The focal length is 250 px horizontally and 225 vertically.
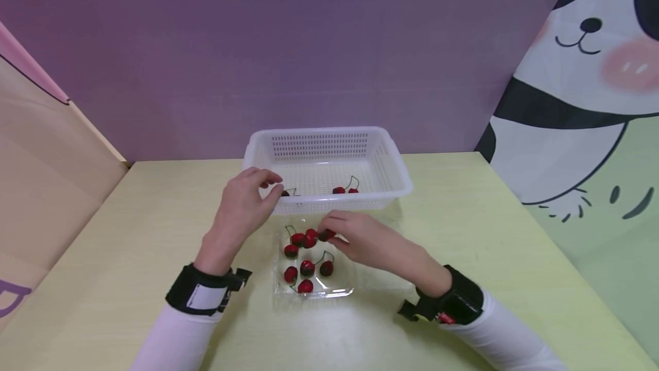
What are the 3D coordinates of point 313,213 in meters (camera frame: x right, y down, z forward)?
(-0.032, 0.065, 0.540)

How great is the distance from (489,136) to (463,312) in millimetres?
576

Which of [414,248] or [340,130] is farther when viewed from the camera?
[340,130]

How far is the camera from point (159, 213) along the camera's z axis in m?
0.55

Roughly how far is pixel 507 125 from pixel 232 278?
727 mm

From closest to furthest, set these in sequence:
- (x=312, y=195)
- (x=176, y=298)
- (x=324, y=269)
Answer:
(x=176, y=298)
(x=324, y=269)
(x=312, y=195)

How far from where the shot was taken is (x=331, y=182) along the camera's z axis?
2.081 feet

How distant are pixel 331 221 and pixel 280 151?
363 mm

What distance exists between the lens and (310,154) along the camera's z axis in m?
0.67

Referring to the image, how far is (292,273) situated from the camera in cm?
44.1

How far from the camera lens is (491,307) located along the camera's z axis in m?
0.32

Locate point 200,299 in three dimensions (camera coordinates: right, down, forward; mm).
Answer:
(-157, 154, 303)

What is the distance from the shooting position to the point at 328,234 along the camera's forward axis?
393 millimetres

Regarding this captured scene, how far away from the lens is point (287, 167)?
67.1 cm

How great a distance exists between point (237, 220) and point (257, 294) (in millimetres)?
184

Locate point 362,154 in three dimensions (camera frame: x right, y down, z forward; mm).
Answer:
(96, -98, 684)

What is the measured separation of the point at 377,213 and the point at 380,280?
6.79 inches

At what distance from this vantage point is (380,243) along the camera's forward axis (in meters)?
0.33

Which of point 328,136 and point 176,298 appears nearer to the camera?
point 176,298

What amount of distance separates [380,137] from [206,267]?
1.618 ft

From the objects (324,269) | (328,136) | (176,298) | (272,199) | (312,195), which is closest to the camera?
(176,298)

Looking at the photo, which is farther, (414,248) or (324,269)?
(324,269)

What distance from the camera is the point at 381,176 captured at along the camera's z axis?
24.31 inches
